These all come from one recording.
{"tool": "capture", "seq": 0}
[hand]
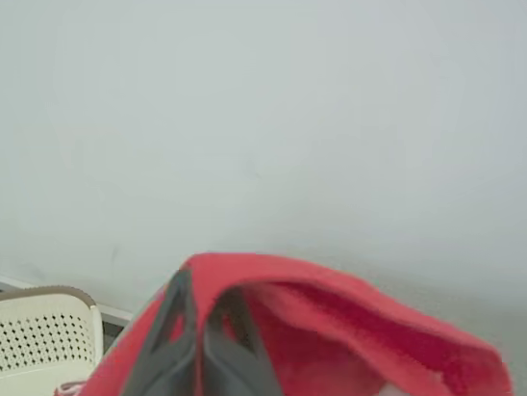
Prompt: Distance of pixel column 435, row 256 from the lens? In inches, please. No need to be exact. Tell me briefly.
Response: About 18 inches.

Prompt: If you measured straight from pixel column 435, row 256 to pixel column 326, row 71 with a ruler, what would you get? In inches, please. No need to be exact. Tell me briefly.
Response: Roughly 8 inches.

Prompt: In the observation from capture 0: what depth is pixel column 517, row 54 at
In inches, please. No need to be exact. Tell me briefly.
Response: 15 inches, roughly.

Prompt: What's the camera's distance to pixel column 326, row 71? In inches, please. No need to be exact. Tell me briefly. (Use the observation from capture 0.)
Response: Somewhere near 16 inches.

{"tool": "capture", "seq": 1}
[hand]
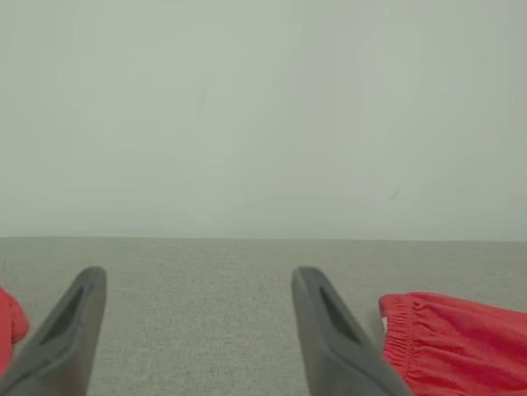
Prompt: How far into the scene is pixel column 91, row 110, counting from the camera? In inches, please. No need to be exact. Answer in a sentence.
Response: Its depth is about 21 inches.

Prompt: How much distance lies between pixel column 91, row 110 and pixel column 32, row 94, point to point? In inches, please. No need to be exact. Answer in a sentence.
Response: It comes to 3 inches.

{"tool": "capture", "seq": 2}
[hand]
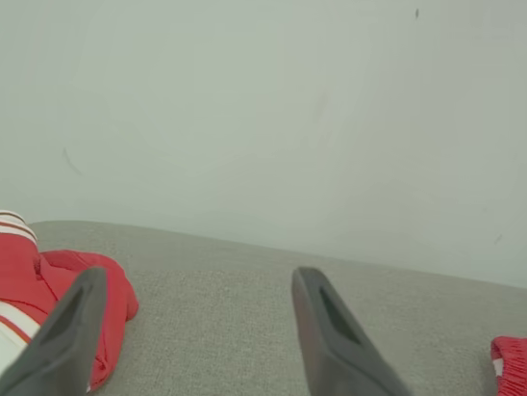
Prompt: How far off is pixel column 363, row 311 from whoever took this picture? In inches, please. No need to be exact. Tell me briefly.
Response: Approximately 15 inches.

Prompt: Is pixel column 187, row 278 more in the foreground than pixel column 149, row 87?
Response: yes

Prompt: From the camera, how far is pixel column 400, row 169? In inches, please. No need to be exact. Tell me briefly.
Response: 23 inches or so.

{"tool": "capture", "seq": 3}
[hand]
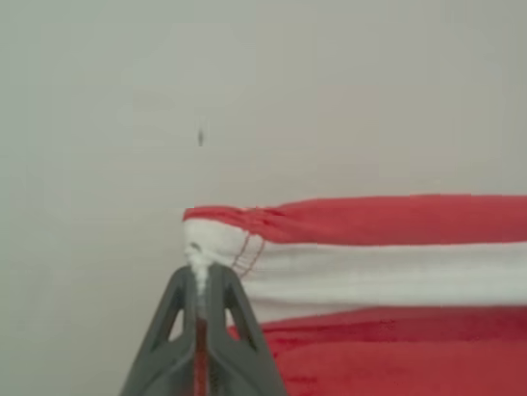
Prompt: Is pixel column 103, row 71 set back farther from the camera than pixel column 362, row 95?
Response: no

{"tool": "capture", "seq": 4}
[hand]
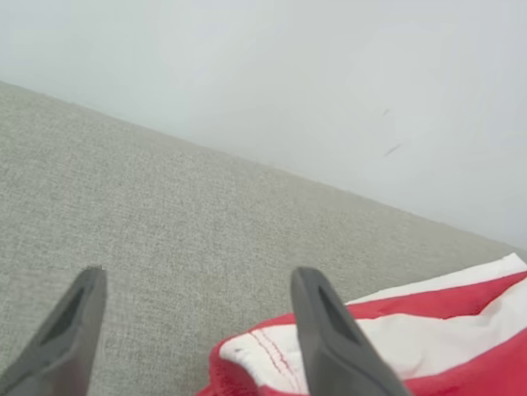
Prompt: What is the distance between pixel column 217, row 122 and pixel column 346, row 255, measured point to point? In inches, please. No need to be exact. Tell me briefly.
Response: Roughly 10 inches in a straight line.

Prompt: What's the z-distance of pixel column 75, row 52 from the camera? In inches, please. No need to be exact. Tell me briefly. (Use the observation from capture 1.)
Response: Estimated at 20 inches.

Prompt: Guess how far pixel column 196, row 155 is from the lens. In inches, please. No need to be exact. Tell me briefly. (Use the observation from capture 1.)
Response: 23 inches, roughly.

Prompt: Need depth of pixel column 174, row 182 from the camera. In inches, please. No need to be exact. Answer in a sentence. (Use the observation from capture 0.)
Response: It's about 20 inches away.

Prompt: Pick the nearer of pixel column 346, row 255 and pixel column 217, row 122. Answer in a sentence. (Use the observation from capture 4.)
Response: Pixel column 346, row 255 is nearer the lens.

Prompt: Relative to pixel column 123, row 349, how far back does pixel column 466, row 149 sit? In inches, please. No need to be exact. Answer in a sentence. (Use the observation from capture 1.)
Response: It's 14 inches deeper.

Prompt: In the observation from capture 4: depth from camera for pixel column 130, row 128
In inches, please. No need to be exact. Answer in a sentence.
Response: It's roughly 13 inches from the lens.

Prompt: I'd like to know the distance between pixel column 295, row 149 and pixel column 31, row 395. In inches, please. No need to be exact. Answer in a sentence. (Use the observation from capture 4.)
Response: It's about 18 inches.

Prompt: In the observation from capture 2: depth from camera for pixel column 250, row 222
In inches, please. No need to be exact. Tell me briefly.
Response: Roughly 24 inches from the viewpoint.

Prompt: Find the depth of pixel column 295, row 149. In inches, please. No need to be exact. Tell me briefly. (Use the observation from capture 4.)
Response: 20 inches.

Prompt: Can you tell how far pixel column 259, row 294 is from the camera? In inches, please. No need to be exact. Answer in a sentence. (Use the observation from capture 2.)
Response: It's about 15 inches away.

